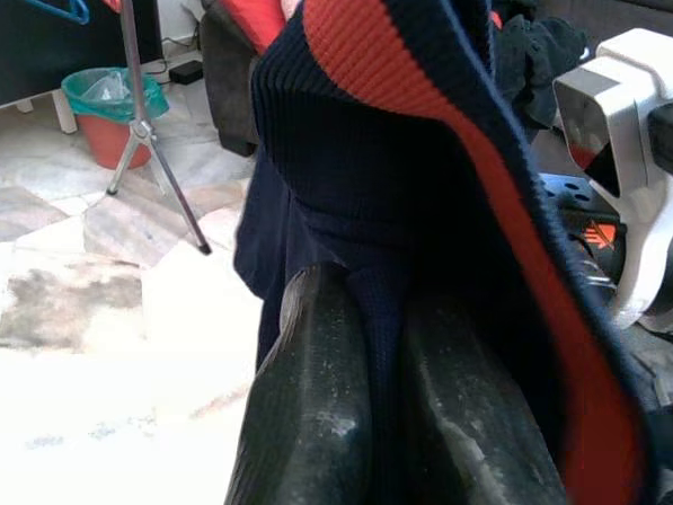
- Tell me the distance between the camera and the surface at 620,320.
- 185 mm.
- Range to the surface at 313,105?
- 70 mm.
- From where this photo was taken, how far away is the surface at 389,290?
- 75 mm.
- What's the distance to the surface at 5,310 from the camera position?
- 1048 mm.
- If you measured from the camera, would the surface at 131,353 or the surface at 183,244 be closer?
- The surface at 131,353.
